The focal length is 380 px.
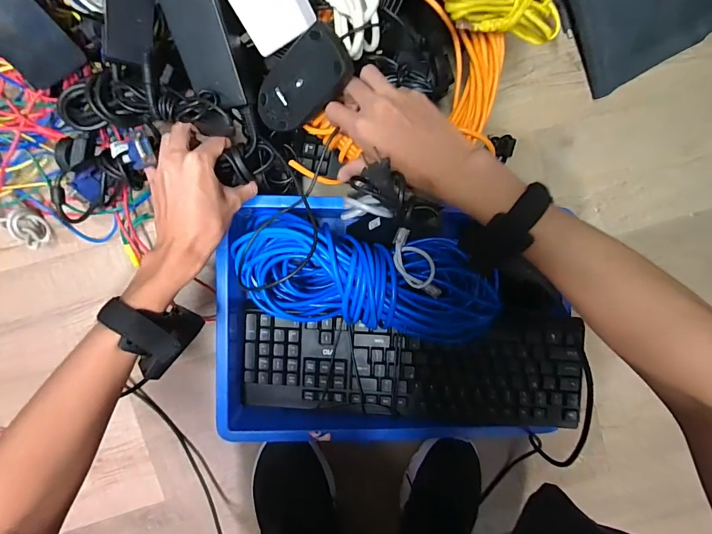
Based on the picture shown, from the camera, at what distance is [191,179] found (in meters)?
0.345

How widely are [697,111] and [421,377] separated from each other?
0.572 meters

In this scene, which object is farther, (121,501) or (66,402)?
(121,501)

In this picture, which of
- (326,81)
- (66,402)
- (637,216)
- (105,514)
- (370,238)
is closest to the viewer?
(66,402)

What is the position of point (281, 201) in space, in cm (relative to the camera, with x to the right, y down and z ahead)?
(-8.6, -7.6, 43.8)

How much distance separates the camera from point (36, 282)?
48.8 cm

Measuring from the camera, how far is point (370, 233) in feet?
1.483

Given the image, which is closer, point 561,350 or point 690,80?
point 561,350

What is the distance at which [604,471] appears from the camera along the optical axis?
1.880 feet

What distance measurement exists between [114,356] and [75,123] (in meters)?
0.256

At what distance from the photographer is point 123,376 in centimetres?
31.6

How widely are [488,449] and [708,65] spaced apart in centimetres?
66.0

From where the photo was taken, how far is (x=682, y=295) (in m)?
0.254

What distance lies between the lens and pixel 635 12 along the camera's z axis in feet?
1.662

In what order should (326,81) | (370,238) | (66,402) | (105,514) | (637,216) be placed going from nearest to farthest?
(66,402)
(326,81)
(370,238)
(105,514)
(637,216)

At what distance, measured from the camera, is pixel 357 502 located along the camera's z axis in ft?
1.754

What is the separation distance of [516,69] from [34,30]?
559mm

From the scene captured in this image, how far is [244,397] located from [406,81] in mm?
432

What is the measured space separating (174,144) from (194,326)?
17.8 centimetres

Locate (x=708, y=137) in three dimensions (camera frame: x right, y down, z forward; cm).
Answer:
(53.1, -19.5, 56.9)

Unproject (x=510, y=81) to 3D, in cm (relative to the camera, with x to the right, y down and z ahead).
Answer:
(21.9, -26.2, 53.4)

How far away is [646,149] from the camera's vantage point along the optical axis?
55.1cm

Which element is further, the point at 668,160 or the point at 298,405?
the point at 668,160
